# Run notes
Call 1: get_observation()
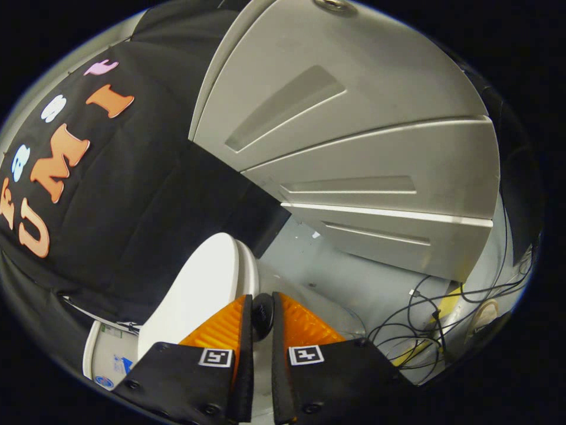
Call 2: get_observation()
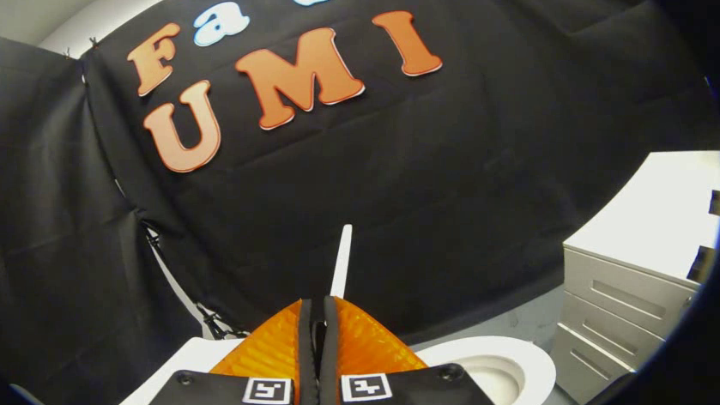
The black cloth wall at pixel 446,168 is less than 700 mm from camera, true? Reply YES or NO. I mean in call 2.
NO.
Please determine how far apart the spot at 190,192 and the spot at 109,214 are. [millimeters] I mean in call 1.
About 440 mm.
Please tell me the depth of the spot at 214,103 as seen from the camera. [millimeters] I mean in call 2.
About 870 mm.
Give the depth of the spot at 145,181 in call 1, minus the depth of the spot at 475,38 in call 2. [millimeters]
-148 mm.
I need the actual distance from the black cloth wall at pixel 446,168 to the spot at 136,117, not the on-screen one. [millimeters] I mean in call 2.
About 1281 mm.
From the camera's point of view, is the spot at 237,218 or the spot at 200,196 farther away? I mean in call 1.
The spot at 237,218.
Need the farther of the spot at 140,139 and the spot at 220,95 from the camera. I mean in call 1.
The spot at 140,139.
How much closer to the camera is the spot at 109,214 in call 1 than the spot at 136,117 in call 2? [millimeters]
218 mm.
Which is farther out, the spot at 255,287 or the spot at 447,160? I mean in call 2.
The spot at 255,287.
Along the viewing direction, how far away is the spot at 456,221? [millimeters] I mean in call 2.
About 1014 mm.
